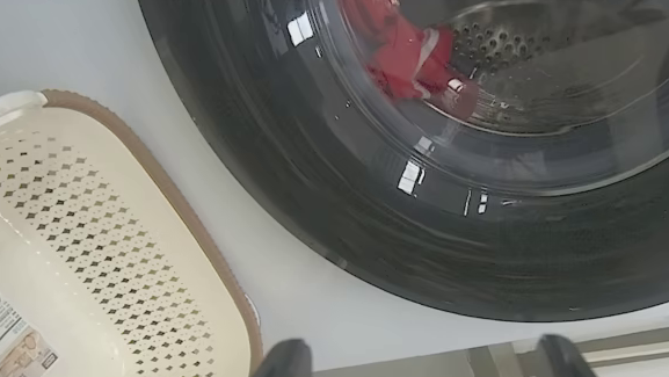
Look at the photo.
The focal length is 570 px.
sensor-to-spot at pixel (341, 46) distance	0.420 meters
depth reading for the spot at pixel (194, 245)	0.499 meters
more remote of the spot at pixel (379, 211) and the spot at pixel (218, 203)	The spot at pixel (218, 203)
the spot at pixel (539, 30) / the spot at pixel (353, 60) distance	0.139 meters
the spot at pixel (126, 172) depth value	0.474 meters
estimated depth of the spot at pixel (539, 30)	0.412 meters
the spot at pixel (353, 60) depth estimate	0.423 meters
